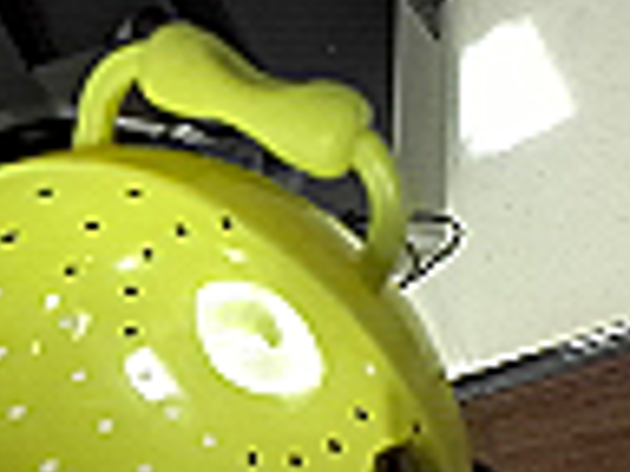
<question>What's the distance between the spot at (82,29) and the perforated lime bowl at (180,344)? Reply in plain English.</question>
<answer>roughly 21.4 inches</answer>
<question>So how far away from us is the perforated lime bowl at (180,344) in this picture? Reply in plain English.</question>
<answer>About 6.3 inches.</answer>
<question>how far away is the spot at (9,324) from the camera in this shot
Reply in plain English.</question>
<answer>6.0 inches or so.</answer>
